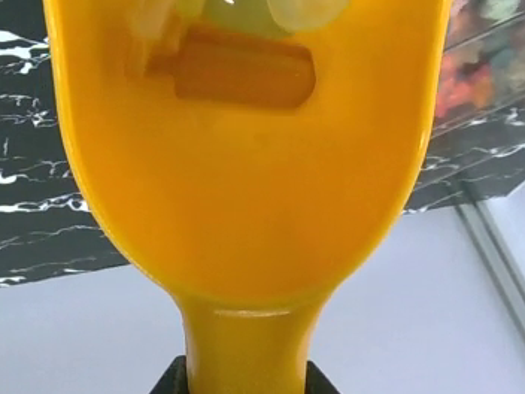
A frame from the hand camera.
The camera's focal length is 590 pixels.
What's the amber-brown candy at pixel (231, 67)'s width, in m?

Around 0.010m, I'd say.

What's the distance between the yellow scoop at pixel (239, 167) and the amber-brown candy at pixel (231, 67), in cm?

Best guess: 1.5cm.

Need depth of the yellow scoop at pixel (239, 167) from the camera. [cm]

9.5cm, roughly.

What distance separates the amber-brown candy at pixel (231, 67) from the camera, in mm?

About 91mm from the camera.

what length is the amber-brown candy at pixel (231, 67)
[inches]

Roughly 1.0in at its longest.

